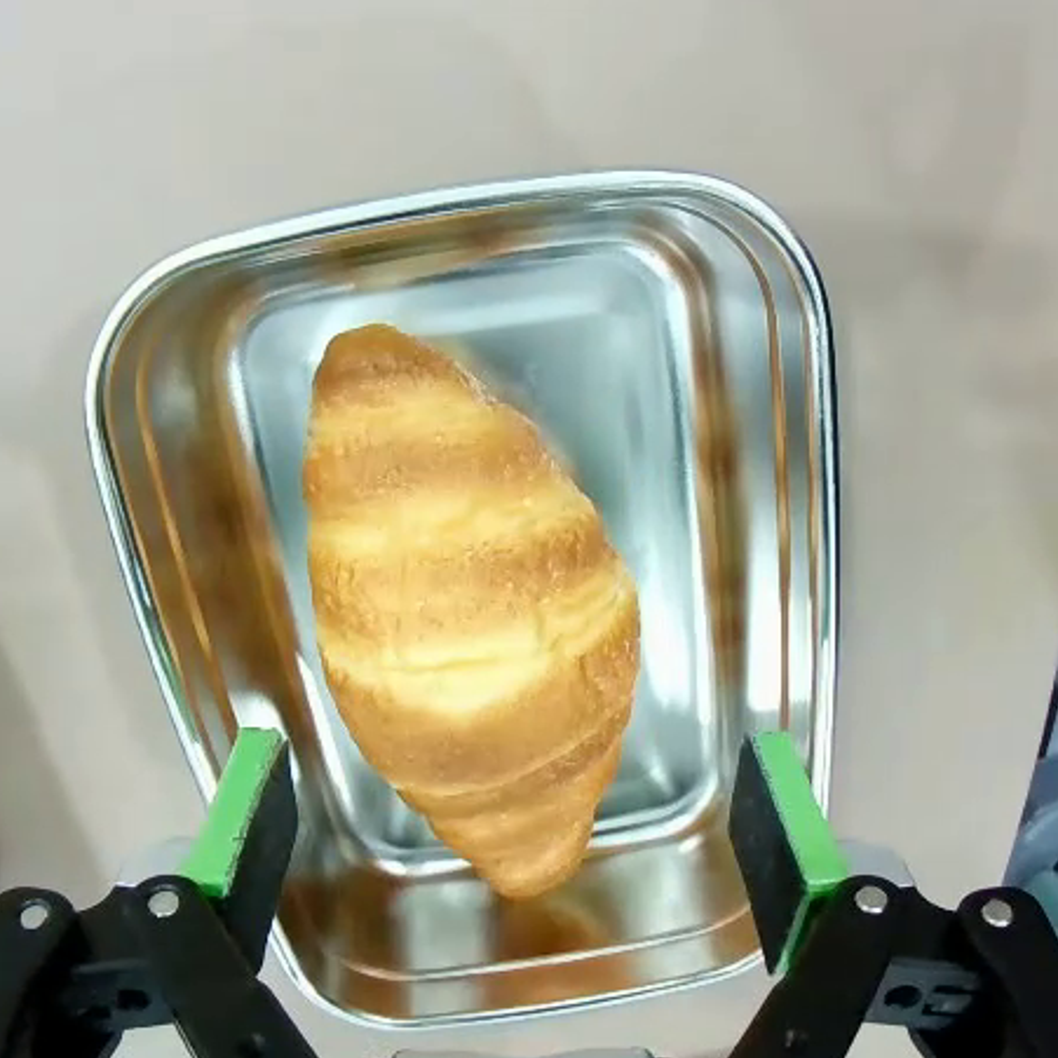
**Question:** What gripper opening do I need for the bread?
**Answer:** 2.5 inches

